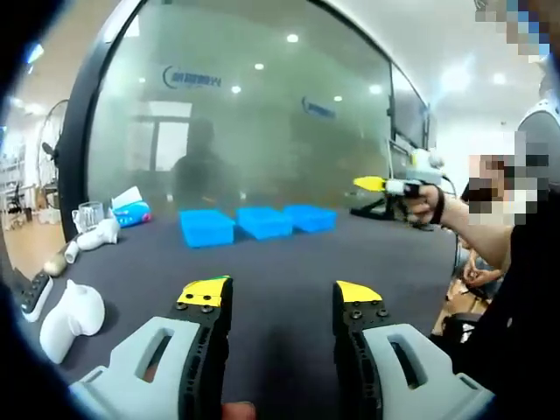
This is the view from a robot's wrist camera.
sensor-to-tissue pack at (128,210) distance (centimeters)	42
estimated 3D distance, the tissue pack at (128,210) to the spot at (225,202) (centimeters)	37
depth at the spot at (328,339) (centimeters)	17
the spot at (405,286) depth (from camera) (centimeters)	26
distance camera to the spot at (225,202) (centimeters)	69
